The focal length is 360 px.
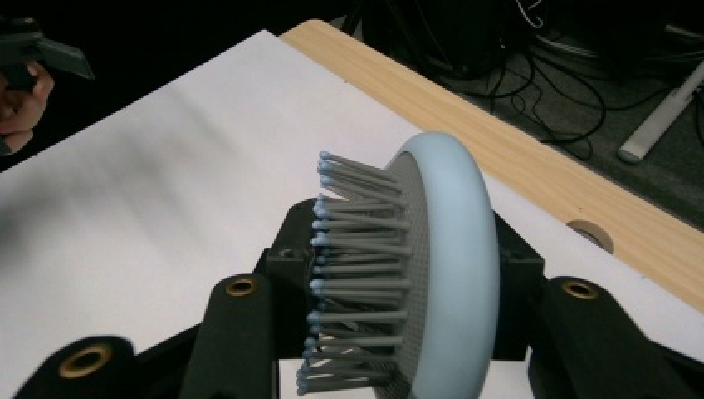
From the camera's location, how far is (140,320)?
340mm

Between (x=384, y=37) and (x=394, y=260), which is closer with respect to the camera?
(x=394, y=260)

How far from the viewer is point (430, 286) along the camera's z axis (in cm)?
6.6

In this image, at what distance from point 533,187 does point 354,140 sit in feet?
0.697

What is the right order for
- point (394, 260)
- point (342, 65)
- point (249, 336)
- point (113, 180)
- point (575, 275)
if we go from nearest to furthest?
point (249, 336) → point (394, 260) → point (575, 275) → point (113, 180) → point (342, 65)

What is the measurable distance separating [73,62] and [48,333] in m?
0.253

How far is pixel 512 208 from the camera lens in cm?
36.8

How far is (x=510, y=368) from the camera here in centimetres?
28.8

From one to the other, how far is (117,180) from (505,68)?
1.532m

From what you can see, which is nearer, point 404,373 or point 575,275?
point 404,373

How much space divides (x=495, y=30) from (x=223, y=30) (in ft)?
3.281

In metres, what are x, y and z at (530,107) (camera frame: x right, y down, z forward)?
(0.696, -0.358, 1.396)

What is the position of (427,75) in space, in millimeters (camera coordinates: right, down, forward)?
(323, -525, 1531)

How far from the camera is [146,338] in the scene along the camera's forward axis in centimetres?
33.0

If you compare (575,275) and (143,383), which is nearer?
(143,383)

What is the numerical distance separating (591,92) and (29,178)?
66.59 inches

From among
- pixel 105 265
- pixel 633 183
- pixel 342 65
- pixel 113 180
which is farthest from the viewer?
pixel 633 183

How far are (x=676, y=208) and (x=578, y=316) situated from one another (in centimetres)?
141.5

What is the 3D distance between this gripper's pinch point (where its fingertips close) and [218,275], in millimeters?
291

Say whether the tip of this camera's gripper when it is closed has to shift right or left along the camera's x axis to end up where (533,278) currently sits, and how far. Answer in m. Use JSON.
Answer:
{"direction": "right", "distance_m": 0.028}

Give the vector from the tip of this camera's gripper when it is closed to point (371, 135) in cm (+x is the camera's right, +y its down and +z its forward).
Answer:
(1.5, -8.5, 33.1)

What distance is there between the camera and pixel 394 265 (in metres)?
0.076

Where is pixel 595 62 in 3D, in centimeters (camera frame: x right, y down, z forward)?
(101.3, -56.9, 148.8)

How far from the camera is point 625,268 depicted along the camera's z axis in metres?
0.322

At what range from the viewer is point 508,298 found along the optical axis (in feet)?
0.244

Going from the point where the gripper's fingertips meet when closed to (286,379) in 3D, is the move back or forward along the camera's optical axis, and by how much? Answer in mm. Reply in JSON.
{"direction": "forward", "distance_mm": 187}

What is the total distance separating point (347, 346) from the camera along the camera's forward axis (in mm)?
74
